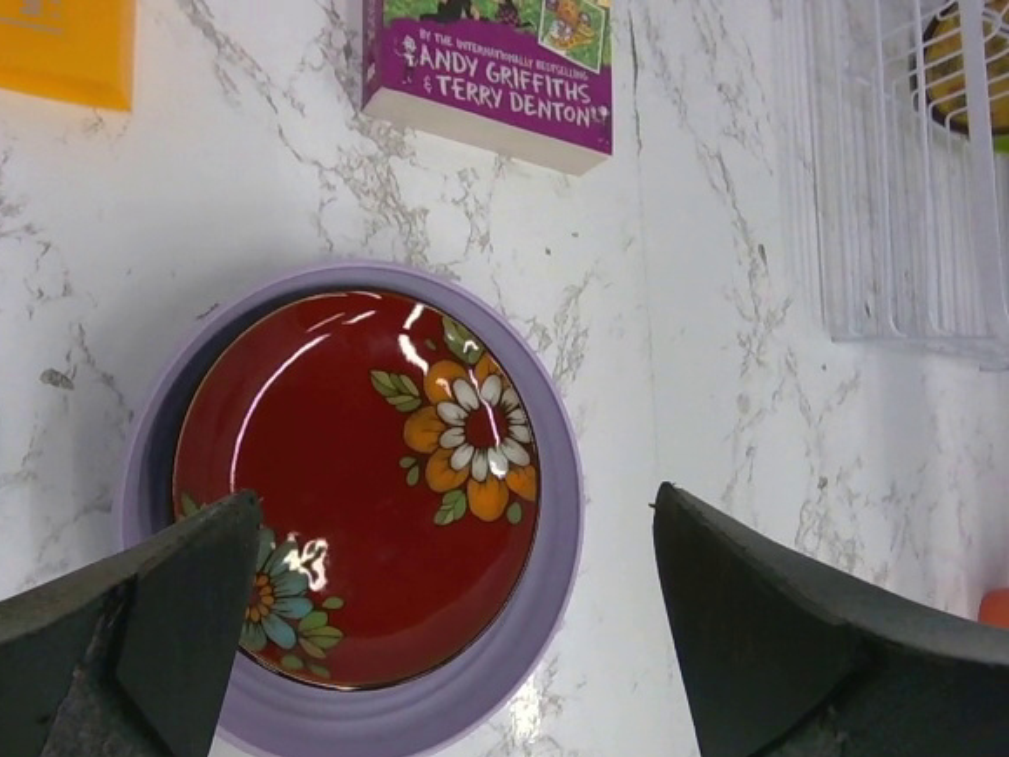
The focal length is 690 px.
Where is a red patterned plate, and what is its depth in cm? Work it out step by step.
Pixel: (368, 417)
Edges: (277, 310), (447, 660)
Span in the image = sqrt((447 - 277)^2 + (660 - 310)^2) = 389 px
Physical span ≈ 15.5 cm
Distance from the camera = focal length * physical span / span in the image = 690 * 15.5 / 389 = 27.5 cm
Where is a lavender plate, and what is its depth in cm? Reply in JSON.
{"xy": [298, 724], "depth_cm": 25.8}
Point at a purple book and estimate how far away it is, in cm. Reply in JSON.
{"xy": [507, 77], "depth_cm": 32.3}
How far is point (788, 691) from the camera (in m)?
0.087
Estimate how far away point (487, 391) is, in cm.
30.9
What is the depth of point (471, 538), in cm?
30.0
